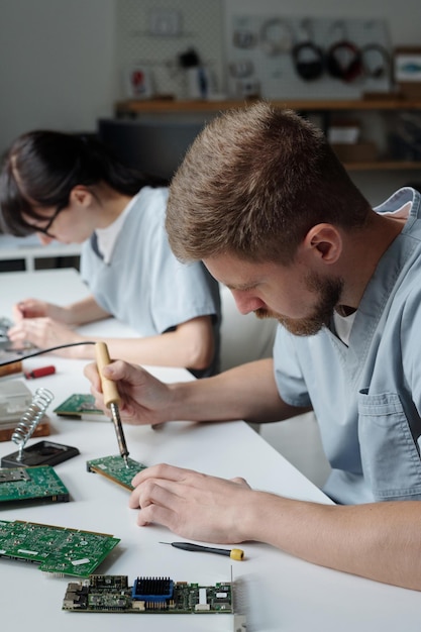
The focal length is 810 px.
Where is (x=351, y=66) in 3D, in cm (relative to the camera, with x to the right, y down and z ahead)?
(88, -156, 507)

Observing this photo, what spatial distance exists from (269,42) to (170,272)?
11.4ft

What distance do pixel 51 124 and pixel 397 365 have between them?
3951 mm

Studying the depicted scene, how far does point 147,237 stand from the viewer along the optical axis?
2.02 meters

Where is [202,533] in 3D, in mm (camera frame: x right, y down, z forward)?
(-10, 273, 1020)

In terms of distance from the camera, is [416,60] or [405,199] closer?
[405,199]

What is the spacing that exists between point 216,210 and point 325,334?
327 millimetres

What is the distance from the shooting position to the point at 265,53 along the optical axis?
16.4 ft

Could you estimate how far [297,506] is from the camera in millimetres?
1008

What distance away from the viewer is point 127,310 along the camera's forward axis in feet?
6.96

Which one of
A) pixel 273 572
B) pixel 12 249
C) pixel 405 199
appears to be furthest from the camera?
pixel 12 249

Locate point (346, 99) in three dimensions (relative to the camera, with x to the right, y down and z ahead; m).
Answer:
(0.86, -1.36, 5.11)

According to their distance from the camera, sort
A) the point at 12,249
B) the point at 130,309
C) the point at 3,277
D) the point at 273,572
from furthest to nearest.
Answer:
the point at 12,249, the point at 3,277, the point at 130,309, the point at 273,572

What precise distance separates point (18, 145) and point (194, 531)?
121cm

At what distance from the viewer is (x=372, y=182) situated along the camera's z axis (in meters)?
5.39

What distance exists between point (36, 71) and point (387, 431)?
4.00 metres

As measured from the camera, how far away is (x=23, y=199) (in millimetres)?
1944

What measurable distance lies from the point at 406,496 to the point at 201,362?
28.6 inches

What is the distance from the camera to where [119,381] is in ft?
4.55

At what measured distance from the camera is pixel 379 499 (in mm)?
1167

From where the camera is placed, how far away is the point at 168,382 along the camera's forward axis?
5.41 ft

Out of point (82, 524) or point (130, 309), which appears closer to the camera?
point (82, 524)

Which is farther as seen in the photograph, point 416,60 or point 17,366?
point 416,60
